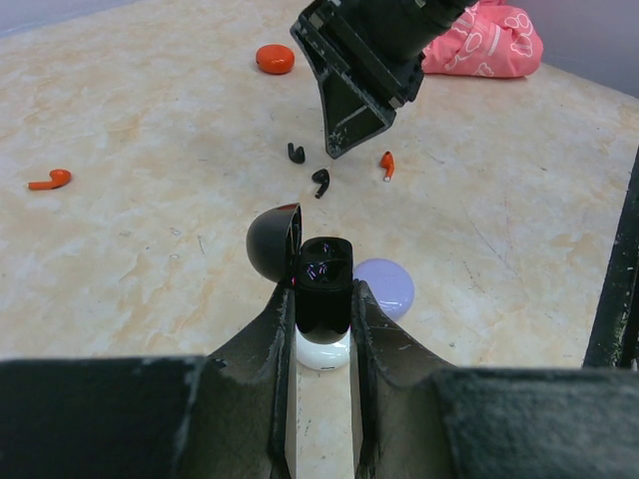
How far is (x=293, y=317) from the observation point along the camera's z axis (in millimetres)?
114

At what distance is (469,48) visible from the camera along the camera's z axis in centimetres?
50.7

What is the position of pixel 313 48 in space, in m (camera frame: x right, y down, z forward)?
(-0.008, -0.138, 0.280)

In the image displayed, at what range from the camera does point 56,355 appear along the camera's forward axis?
24.3cm

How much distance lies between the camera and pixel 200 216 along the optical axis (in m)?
0.33

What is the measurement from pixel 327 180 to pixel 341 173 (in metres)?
0.02

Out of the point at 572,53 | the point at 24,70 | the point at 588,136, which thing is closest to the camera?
the point at 24,70

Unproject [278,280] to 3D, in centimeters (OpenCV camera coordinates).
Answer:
(-1.6, 1.4, 13.1)

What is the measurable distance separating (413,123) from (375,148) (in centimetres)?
7.5

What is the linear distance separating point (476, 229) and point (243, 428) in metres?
0.34

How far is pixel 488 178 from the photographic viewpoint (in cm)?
40.8

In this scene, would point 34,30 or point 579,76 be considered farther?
point 579,76

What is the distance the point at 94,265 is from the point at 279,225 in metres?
0.22

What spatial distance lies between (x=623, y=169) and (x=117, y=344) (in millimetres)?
542

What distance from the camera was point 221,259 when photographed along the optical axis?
0.30m

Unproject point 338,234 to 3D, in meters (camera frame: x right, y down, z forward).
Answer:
(0.012, -0.005, 0.334)

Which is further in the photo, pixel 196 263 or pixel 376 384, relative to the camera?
pixel 196 263

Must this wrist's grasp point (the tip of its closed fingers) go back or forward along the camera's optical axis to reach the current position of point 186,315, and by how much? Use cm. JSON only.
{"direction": "forward", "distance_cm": 12.1}

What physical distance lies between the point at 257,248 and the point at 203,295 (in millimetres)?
169

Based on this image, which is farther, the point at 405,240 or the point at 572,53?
the point at 572,53

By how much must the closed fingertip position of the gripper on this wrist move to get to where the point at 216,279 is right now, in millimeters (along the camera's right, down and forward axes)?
(-82, 11, 142)

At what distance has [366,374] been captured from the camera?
0.07 meters

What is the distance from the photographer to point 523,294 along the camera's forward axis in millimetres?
315

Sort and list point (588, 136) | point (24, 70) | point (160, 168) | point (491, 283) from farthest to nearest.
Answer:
point (588, 136)
point (24, 70)
point (160, 168)
point (491, 283)

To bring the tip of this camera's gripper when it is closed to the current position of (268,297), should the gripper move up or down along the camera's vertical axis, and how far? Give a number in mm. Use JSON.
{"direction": "down", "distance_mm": 23}

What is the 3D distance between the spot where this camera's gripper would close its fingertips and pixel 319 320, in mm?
22

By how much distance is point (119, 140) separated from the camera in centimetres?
37.8
